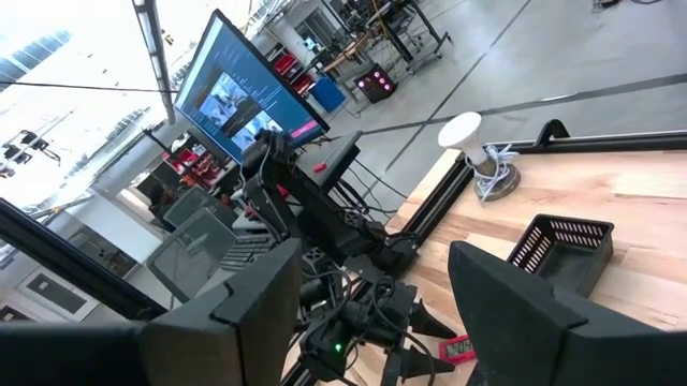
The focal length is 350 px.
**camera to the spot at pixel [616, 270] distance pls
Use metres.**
~0.47 meters.

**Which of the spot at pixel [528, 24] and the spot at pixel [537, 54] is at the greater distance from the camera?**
The spot at pixel [528, 24].

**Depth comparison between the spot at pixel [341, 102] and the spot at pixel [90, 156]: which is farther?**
The spot at pixel [341, 102].

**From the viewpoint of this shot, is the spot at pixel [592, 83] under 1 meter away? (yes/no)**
No.

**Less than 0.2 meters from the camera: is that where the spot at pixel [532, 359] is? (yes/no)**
Yes.

